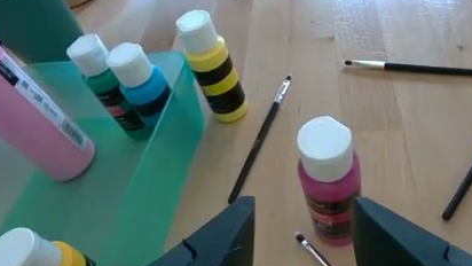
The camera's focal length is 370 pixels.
Prompt: How far the fingers are from the small pink bottle near <328, 178> in cm? Leave out the unit.
Response: 8.0

